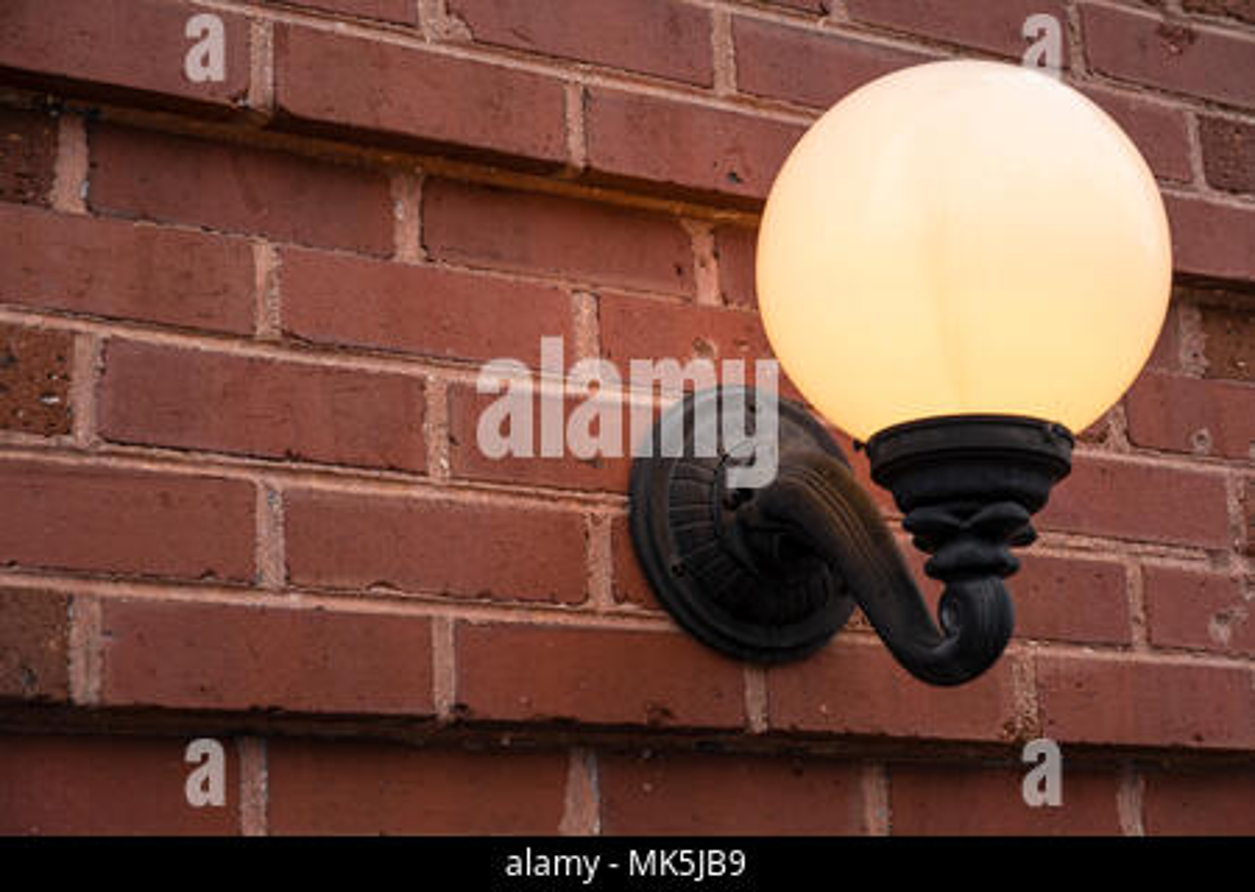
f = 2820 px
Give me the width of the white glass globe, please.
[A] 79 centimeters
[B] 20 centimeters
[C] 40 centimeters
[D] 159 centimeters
B
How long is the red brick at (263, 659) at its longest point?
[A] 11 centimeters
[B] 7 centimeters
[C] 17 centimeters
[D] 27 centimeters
C
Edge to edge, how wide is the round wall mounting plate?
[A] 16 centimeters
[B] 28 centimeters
A
